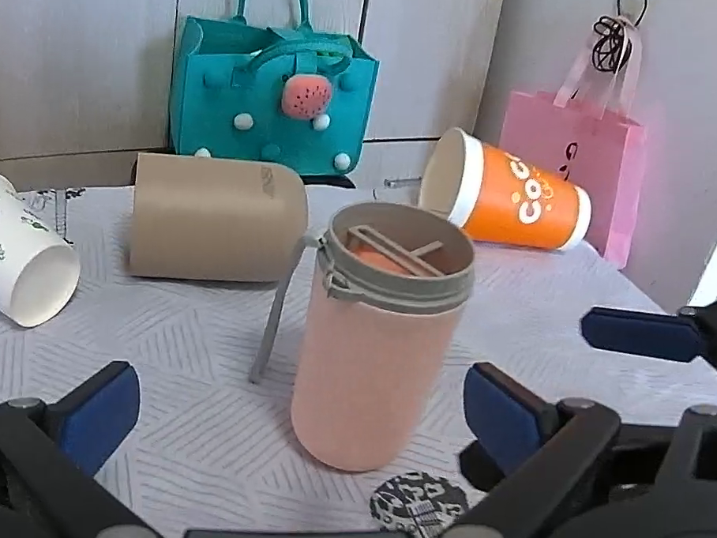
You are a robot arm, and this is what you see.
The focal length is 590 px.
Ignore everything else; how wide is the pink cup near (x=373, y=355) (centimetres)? 5.6 centimetres
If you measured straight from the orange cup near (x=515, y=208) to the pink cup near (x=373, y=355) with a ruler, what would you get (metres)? 0.274 metres
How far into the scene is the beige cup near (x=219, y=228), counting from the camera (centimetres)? 33.2 centimetres
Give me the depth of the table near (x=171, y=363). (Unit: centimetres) 29.6 centimetres
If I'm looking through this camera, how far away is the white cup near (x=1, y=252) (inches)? 10.9 inches
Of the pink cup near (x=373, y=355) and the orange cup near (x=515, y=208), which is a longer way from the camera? the orange cup
